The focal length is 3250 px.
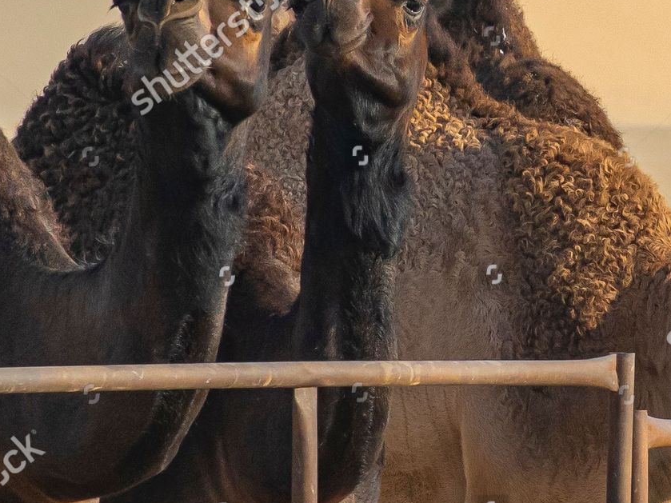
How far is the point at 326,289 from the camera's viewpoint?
24.5ft

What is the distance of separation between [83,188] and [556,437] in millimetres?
1975

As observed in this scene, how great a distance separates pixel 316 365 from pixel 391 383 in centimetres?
19

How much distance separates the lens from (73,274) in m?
7.71

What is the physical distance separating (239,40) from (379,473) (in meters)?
2.47

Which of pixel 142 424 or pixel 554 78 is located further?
pixel 554 78

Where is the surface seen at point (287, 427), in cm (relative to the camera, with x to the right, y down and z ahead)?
(-11, 41, 767)

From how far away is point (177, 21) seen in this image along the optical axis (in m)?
6.39

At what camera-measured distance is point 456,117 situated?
43.3 feet

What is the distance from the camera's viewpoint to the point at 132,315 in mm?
6964

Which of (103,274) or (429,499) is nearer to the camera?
(103,274)

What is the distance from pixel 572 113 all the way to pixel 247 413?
6.06 m

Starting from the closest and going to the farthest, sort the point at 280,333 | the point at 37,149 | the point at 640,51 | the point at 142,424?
1. the point at 142,424
2. the point at 280,333
3. the point at 37,149
4. the point at 640,51

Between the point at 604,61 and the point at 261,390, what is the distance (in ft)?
167

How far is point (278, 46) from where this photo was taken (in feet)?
38.3

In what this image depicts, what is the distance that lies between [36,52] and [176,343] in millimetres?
48835

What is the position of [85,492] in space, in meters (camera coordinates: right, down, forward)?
(-0.56, 0.54, 7.27)

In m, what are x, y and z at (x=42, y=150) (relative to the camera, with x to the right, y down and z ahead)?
(-1.00, -0.34, 11.13)

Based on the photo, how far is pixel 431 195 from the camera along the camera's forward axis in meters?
12.8

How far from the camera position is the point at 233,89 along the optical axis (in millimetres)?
6564

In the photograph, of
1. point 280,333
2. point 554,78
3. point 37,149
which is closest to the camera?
point 280,333

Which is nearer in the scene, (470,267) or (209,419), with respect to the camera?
(209,419)

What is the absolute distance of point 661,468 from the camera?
37.0 ft
